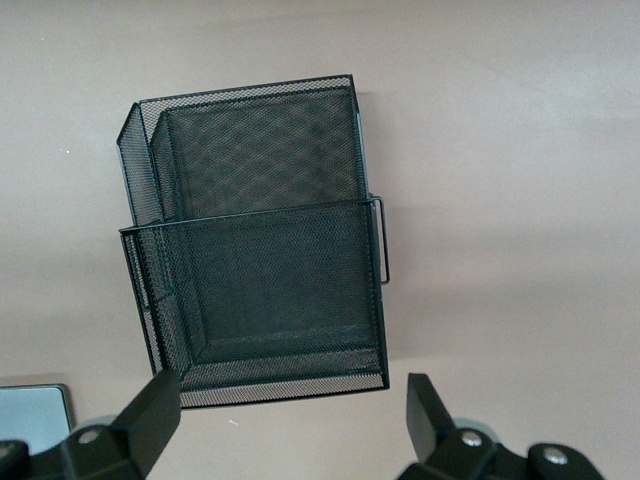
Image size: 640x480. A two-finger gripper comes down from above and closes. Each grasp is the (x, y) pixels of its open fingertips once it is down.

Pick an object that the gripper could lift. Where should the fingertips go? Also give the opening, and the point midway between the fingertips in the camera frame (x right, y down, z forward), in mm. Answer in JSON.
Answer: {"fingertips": [[284, 190], [285, 227]], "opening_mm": 41, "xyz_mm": [-42, -36, 432]}

